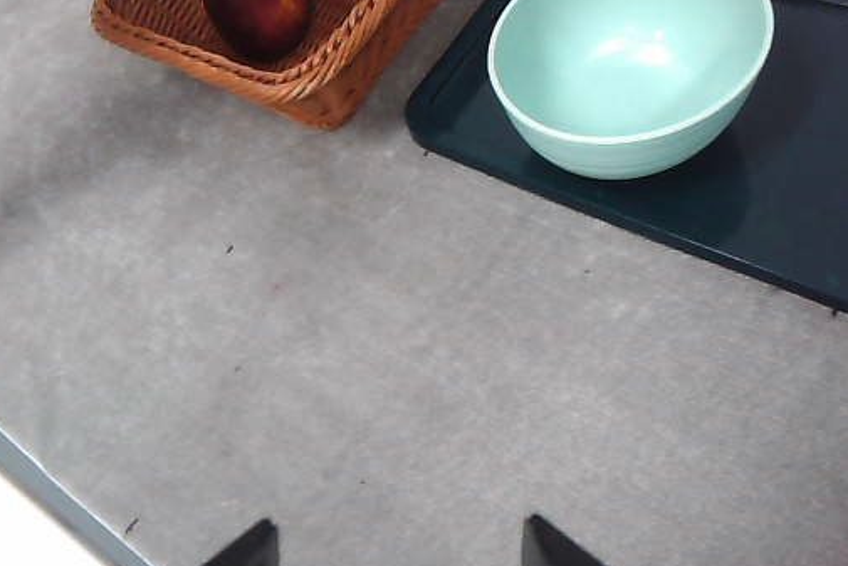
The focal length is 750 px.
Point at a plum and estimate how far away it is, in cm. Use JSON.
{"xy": [254, 2], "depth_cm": 44.0}
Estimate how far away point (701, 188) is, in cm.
35.7
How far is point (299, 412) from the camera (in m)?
0.368
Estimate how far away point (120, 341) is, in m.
0.420
